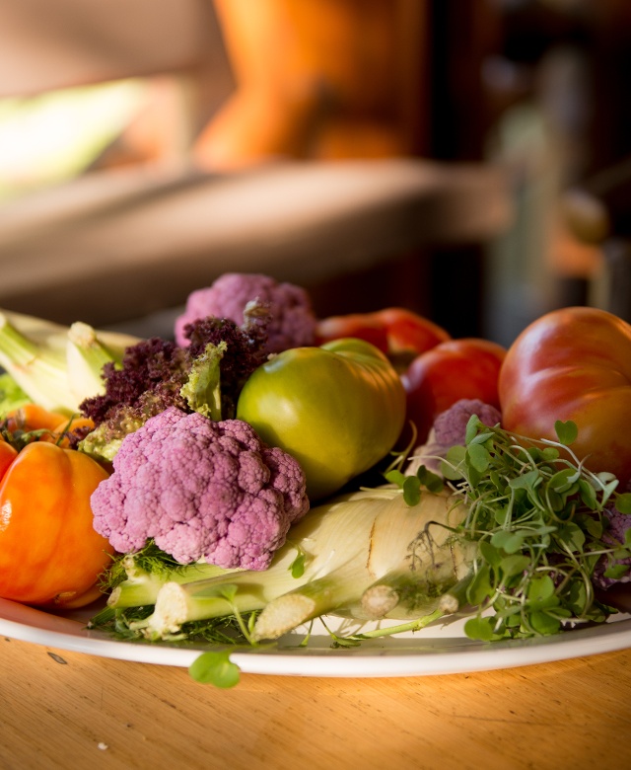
The dark red heirloom tomato @ (452, 379) to the green stem @ (403, 626), how far? Give it in cm. 20.1
dist the green tomato @ (327, 409) to the red tomato @ (385, 331)? Give it in cm. 20.9
Under 89 cm from the camera, the green stem @ (403, 626)? yes
Can you tell how far the red tomato @ (385, 331) is from the camera? Give it in cm. 84.7
